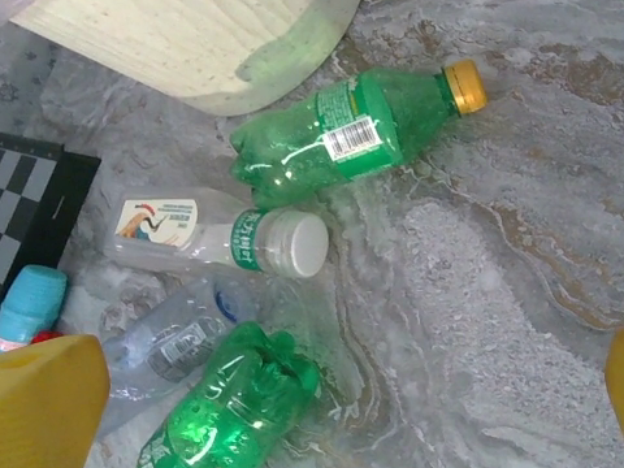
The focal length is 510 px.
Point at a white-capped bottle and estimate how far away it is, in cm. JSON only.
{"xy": [178, 230], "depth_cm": 32.6}
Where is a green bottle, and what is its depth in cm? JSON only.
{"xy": [367, 125], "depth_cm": 28.5}
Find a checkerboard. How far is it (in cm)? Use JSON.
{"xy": [11, 220], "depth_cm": 49.1}
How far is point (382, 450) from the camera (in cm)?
26.9
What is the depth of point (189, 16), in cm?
31.2
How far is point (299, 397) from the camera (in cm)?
27.3
